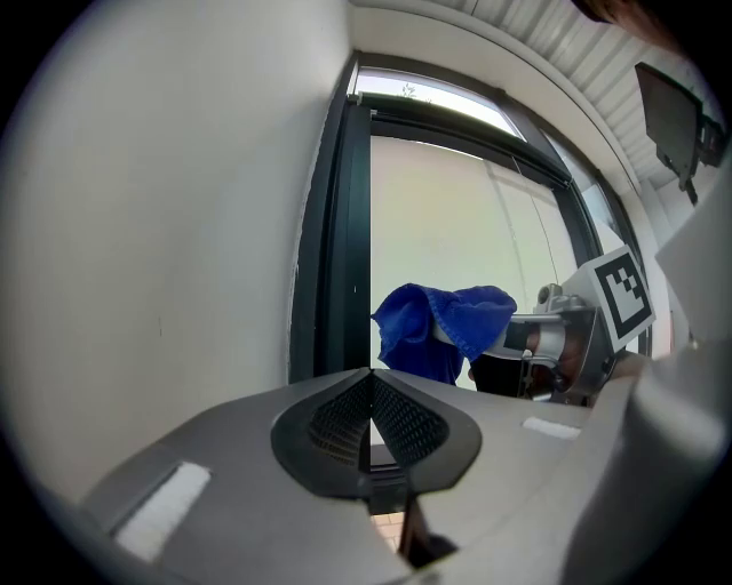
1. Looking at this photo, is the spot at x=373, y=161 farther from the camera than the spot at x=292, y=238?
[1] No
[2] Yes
2
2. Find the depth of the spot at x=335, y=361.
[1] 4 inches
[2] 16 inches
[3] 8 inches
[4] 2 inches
3
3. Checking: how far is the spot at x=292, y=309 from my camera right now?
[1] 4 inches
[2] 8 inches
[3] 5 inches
2
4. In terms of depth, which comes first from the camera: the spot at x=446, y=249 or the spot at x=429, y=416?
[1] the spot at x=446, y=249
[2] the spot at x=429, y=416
2
